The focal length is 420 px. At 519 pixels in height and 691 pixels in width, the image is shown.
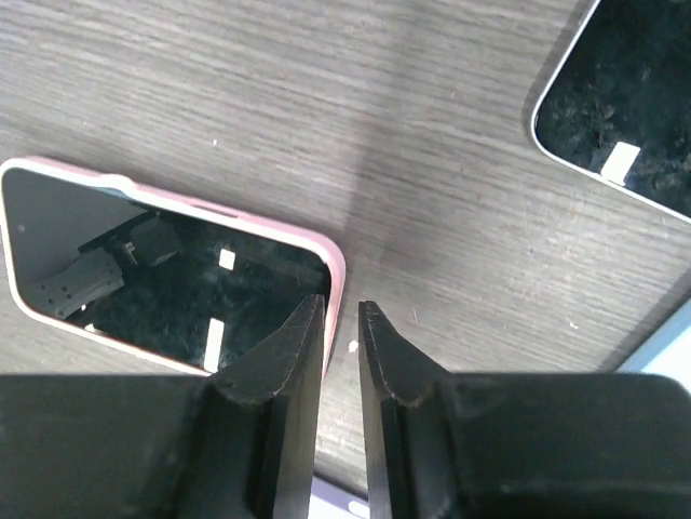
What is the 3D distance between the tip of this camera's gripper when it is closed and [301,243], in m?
0.03

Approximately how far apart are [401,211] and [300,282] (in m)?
0.05

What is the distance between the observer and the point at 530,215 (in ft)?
0.46

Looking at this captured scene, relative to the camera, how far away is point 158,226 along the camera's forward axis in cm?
16.7

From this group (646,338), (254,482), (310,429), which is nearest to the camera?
(254,482)

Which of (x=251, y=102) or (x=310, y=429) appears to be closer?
(x=310, y=429)

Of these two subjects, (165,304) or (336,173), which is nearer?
(336,173)

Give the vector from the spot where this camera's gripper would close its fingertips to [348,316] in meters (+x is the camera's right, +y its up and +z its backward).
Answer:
(0.003, -0.005, -0.019)

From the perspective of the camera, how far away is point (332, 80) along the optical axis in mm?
140

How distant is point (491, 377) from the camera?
0.114 feet

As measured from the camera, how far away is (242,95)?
148 mm

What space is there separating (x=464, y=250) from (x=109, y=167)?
144mm

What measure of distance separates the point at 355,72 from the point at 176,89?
67 mm

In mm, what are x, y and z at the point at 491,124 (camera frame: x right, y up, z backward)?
(46, 42, -132)

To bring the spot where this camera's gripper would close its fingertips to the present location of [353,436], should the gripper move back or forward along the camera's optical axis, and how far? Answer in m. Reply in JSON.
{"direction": "forward", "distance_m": 0.039}

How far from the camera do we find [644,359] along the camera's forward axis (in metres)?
0.14

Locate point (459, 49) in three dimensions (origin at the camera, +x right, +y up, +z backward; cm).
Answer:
(3.4, 6.4, -12.8)

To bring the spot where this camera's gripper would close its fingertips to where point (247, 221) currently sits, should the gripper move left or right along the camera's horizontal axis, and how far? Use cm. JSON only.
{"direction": "left", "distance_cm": 3.5}

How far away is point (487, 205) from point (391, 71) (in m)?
0.05

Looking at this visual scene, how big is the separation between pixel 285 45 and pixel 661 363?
0.16 m

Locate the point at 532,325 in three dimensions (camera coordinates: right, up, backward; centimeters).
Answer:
(6.7, -2.4, -15.2)

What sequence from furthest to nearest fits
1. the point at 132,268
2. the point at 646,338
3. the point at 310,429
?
1. the point at 132,268
2. the point at 646,338
3. the point at 310,429

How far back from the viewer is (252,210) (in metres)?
0.16

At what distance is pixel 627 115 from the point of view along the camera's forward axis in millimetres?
117

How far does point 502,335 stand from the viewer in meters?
0.16

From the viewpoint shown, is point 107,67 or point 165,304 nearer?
point 107,67

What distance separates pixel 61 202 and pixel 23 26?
0.219 feet
